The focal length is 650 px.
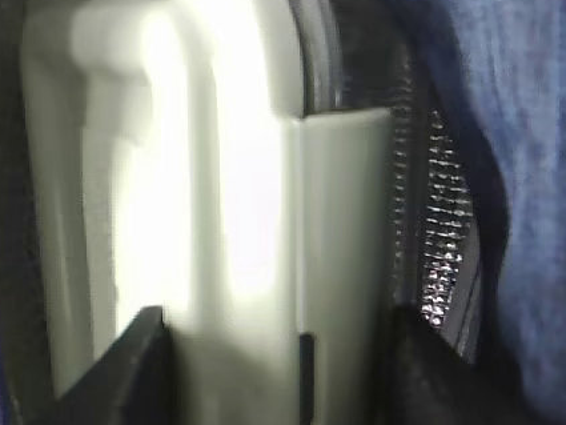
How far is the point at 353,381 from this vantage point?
3.73 inches

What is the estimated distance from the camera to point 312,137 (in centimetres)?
8.3

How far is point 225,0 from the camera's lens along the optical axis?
0.084 m

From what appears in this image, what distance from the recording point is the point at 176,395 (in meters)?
0.107

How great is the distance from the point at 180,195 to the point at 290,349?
0.026 m

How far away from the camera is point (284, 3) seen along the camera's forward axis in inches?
3.32

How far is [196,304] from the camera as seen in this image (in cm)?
9.4

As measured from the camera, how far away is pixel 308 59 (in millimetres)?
86

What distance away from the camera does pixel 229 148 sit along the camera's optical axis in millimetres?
87

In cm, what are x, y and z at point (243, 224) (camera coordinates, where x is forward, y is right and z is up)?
(8.9, -0.5, -0.2)

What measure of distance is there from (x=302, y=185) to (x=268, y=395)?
30mm

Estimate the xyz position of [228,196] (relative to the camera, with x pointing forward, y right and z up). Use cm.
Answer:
(8.9, -0.7, 0.2)

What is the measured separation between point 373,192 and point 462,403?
3.0 centimetres

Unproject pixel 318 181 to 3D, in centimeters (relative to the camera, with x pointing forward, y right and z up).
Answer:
(8.5, 0.5, 0.4)

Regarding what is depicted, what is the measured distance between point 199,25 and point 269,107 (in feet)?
0.049

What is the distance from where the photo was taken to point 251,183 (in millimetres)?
86
